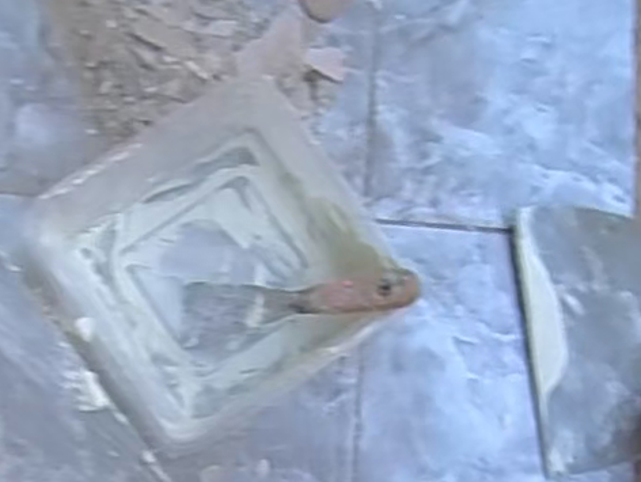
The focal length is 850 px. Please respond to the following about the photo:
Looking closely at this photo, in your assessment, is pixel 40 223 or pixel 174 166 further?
pixel 174 166

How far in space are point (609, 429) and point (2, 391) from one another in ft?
1.358

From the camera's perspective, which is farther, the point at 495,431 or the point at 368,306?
the point at 495,431

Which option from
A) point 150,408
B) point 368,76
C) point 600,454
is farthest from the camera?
point 368,76

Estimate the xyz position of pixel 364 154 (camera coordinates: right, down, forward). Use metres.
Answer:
(0.033, -0.065, 0.643)

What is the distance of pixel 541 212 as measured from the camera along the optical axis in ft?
2.065

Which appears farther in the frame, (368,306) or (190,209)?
(190,209)

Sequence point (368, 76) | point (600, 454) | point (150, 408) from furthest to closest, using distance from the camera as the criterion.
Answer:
1. point (368, 76)
2. point (600, 454)
3. point (150, 408)

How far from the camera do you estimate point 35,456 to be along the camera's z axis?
0.404 metres

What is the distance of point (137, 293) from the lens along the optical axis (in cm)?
61.1

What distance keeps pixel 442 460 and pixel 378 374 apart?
7.6 cm

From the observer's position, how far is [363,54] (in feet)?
2.183

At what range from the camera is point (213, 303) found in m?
0.603

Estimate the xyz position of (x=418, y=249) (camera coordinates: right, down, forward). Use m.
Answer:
(0.072, 0.006, 0.630)

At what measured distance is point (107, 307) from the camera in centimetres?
60.6

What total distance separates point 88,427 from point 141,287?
21.1cm

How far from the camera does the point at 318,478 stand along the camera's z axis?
1.943 feet

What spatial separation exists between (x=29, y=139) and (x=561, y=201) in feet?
1.305

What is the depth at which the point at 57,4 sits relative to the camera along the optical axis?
25.80 inches

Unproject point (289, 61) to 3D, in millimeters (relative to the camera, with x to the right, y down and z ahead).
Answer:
(-23, -134, 647)

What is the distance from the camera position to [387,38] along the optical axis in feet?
2.205

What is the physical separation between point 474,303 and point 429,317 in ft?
0.114

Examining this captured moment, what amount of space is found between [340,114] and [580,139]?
0.600 ft
